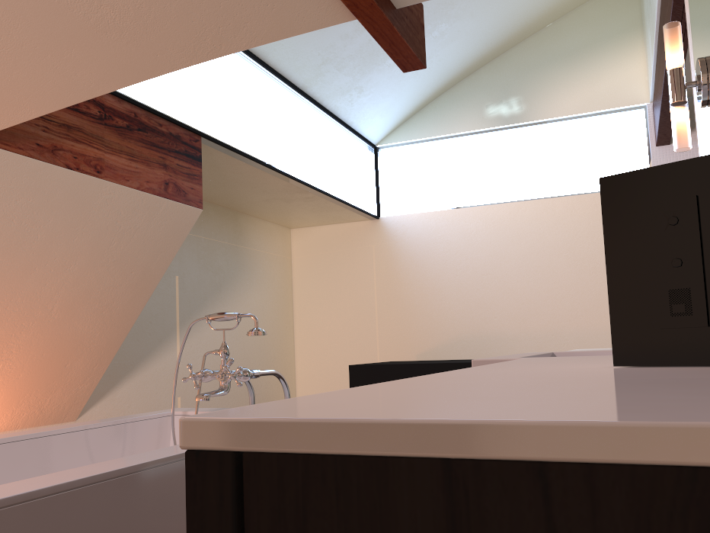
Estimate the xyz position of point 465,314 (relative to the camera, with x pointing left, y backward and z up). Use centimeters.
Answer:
(-84, -512, -37)

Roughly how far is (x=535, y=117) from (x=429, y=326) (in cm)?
176

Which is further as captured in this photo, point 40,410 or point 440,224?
point 440,224

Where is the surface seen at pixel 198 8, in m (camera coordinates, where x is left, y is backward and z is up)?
(0.48, -2.12, 0.80)

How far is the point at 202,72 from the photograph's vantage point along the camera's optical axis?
342 centimetres

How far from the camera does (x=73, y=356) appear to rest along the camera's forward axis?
10.0 ft

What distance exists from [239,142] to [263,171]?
1.03 feet

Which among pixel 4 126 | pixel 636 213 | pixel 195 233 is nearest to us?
pixel 636 213

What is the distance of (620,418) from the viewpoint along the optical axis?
195mm

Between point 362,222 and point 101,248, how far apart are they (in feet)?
9.72

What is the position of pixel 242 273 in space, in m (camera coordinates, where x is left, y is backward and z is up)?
(0.83, -4.99, -0.05)

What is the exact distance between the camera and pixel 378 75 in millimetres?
4733

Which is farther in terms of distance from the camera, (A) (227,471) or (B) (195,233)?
(B) (195,233)

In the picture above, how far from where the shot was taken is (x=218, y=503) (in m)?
0.23

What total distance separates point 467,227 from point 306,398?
4974 mm

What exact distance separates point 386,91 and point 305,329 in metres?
2.00

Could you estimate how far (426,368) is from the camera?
4.05 meters

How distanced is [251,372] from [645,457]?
221 cm

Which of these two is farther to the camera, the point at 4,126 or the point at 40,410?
the point at 40,410

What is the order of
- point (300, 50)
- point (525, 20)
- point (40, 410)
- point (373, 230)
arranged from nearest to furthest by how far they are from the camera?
point (40, 410) → point (300, 50) → point (525, 20) → point (373, 230)

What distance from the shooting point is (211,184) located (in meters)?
4.20

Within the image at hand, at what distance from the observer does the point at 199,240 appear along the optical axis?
14.8 feet

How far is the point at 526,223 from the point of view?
16.5 ft
